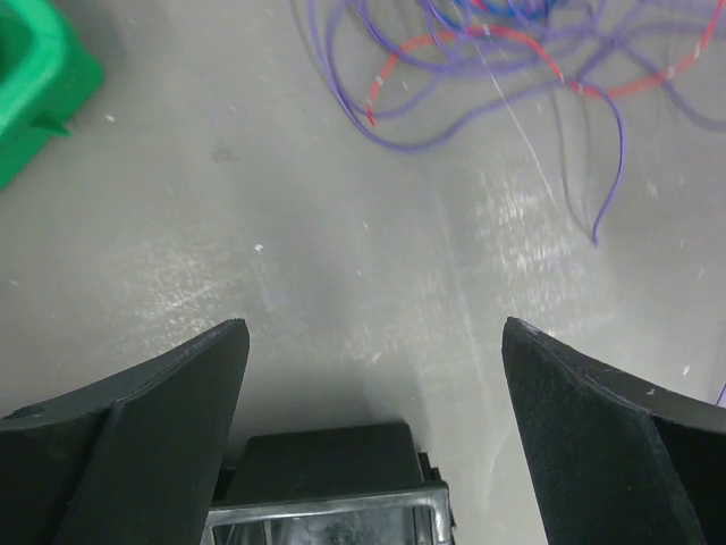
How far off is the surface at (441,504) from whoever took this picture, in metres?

About 0.203 metres.

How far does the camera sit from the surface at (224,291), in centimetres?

Roughly 26.3 centimetres from the viewpoint.

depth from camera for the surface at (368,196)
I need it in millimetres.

It's 256 millimetres away.

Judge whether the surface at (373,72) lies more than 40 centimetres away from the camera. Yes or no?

no

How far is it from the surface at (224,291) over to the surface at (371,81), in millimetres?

Estimated: 147 millimetres.

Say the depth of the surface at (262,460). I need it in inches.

9.7 inches.

